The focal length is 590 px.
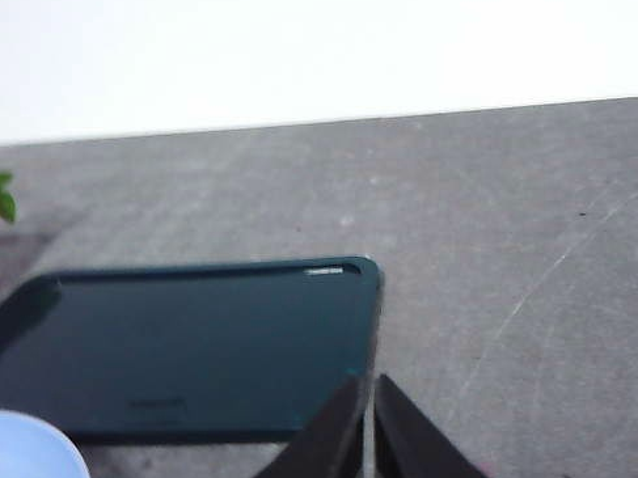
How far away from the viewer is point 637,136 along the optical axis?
56.4cm

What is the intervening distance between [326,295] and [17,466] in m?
0.193

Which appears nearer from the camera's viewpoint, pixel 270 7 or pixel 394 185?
pixel 394 185

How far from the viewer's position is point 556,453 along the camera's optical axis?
25.8 centimetres

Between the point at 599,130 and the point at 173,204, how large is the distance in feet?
1.421

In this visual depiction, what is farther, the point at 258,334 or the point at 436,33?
the point at 436,33

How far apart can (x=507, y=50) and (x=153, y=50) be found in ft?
1.378

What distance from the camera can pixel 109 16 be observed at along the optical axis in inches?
28.64

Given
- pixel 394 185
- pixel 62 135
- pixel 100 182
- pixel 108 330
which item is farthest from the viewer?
pixel 62 135

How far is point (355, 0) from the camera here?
67.2 cm

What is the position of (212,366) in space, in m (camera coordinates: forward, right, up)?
(0.347, -0.061, -0.074)

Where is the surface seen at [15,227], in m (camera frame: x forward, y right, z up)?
(0.579, -0.283, 0.011)

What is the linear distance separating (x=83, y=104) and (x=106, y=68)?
0.202 ft

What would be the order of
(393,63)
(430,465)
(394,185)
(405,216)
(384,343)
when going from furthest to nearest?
(393,63) → (394,185) → (405,216) → (384,343) → (430,465)

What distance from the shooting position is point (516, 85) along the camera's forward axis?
27.07 inches

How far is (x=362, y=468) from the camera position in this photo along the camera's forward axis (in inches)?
4.34

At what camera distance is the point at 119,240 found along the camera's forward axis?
52.0cm

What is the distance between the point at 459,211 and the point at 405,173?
99 mm

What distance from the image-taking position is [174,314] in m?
0.402

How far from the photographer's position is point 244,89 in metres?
0.743

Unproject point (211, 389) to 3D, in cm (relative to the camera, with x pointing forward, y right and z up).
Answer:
(33.0, -5.9, -8.3)

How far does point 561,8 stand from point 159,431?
596mm
